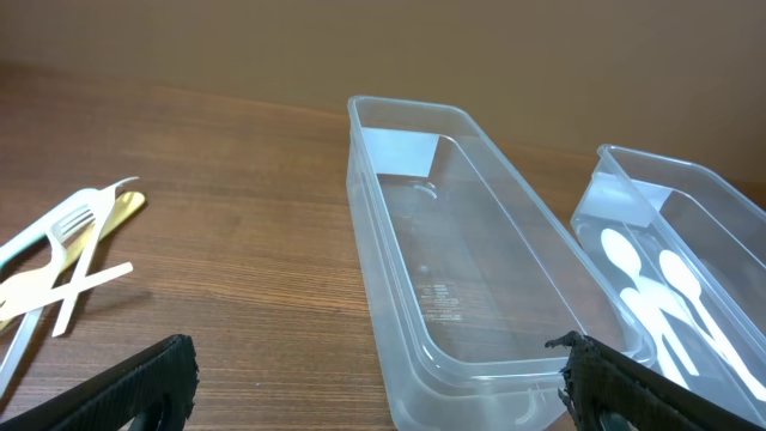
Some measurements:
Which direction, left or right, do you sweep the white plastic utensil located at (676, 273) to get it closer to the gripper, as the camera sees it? Left.
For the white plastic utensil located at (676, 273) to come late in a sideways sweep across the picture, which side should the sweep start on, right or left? Left.
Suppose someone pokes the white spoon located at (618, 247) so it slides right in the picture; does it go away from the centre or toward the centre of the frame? Away from the centre.
